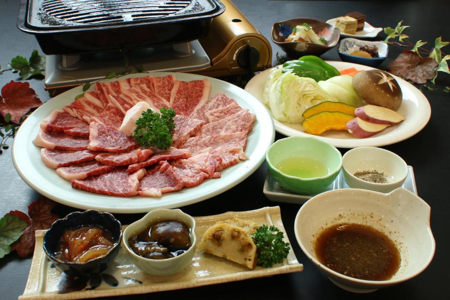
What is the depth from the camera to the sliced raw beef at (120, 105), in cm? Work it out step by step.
Opposite edges: (109, 94), (126, 111)
True size across the line of sight ≈ 3.5 cm
Apparent size = √((126 − 109)² + (111 − 94)²) = 24 px
Focal length ≈ 600 px
Depth = focal length × true size ÷ apparent size = 600 × 3.5 ÷ 24 = 87.5 cm
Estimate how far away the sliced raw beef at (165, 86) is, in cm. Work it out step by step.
Opposite edges: (169, 75), (169, 101)
True size across the line of sight ≈ 4.1 cm
Apparent size = 101 − 75 = 26 px
Depth = focal length × true size ÷ apparent size = 600 × 4.1 ÷ 26 = 94.6 cm
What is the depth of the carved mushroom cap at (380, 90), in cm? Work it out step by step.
Opposite edges: (352, 81), (402, 94)
True size across the line of sight ≈ 7.7 cm
Apparent size = √((402 − 352)² + (94 − 81)²) = 52 px
Depth = focal length × true size ÷ apparent size = 600 × 7.7 ÷ 52 = 88.8 cm
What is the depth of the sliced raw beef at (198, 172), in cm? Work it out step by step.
Opposite edges: (175, 176), (218, 161)
True size across the line of sight ≈ 5.6 cm
Apparent size = √((218 − 175)² + (176 − 161)²) = 46 px
Depth = focal length × true size ÷ apparent size = 600 × 5.6 ÷ 46 = 73.0 cm
